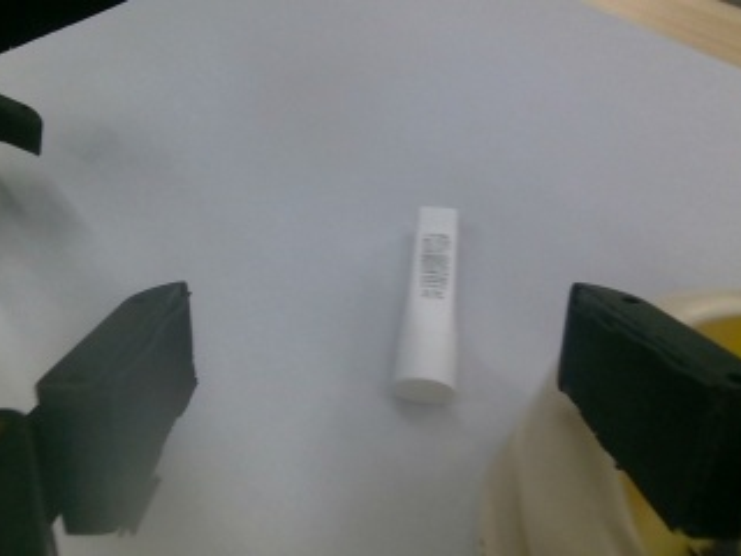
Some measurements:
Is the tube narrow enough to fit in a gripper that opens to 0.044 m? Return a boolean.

True

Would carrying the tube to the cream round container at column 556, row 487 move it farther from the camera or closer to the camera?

closer

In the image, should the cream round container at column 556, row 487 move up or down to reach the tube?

up

